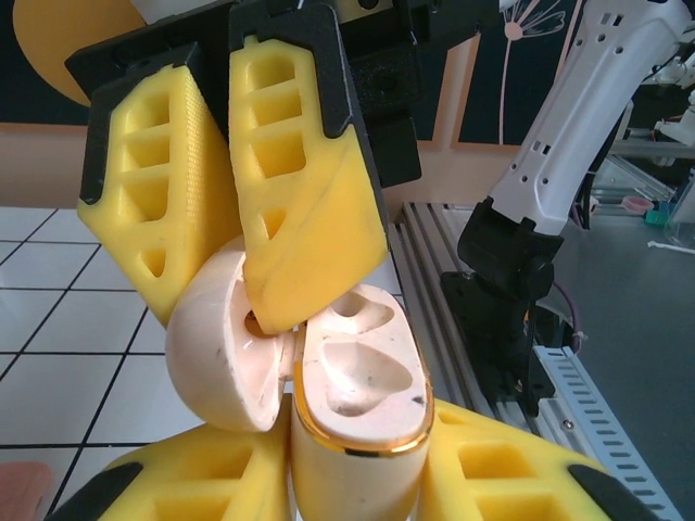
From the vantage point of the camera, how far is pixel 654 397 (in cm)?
43.2

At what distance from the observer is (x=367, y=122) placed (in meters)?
0.137

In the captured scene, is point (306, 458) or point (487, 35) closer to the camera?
point (306, 458)

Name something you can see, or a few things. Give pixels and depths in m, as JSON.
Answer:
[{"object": "charging case", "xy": [352, 403], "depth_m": 0.070}]

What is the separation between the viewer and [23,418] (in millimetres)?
362

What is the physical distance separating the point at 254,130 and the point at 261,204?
1.8cm

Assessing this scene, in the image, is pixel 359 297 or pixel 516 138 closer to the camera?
pixel 359 297

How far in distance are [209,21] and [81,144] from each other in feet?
2.209

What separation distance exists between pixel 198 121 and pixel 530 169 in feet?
1.121

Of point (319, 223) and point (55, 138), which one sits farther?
point (55, 138)

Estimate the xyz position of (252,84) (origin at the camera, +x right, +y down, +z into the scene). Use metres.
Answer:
(-0.020, -0.039, 0.093)

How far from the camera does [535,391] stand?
0.417 meters

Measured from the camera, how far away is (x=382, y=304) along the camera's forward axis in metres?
0.091

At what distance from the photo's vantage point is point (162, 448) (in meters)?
0.067

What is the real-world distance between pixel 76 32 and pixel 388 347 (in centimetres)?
70.8

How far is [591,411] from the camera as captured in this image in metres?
0.408

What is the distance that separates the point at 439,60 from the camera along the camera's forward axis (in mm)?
628

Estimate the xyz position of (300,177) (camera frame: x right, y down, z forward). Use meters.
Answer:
(-0.008, -0.015, 0.078)
